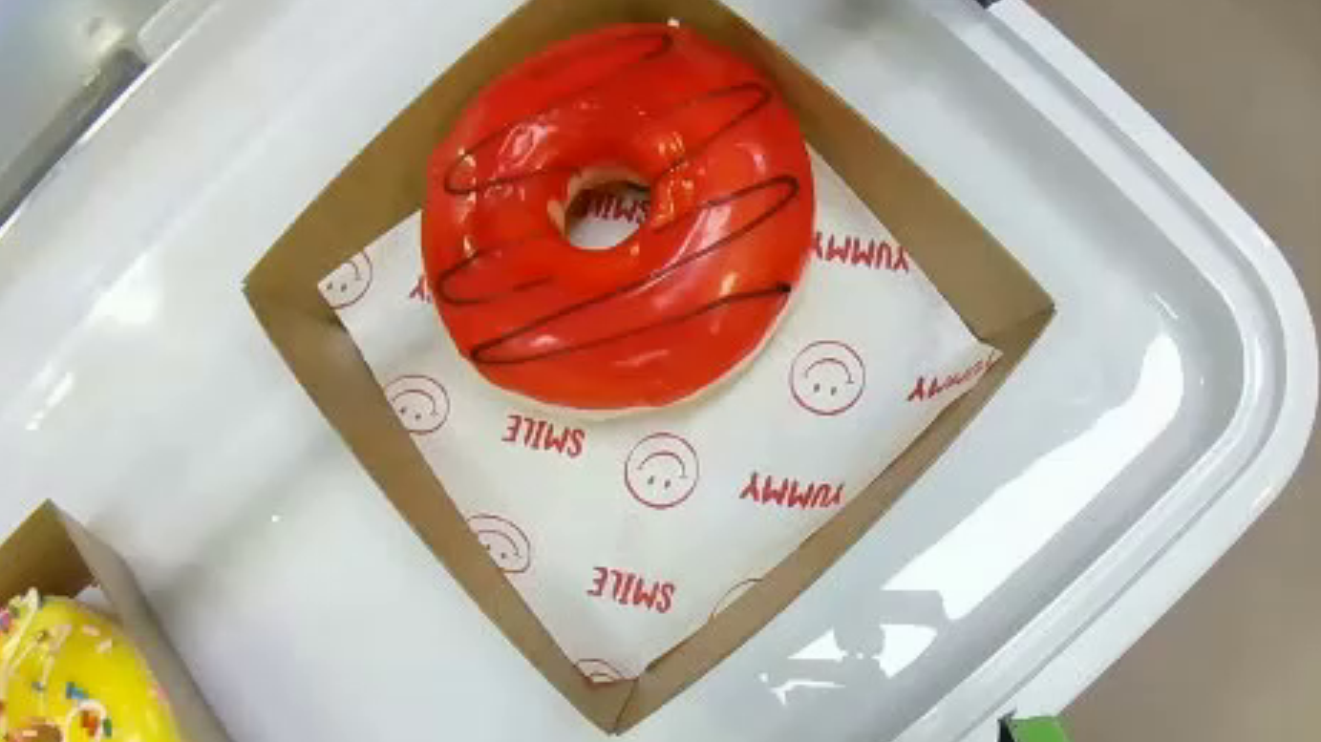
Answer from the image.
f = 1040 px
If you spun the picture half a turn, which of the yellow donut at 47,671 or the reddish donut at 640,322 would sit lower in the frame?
the reddish donut
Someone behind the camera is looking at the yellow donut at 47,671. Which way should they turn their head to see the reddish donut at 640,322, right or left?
right
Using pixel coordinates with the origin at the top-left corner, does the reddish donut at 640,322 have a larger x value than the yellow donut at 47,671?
yes
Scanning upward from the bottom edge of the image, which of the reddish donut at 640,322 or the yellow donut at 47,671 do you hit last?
the reddish donut
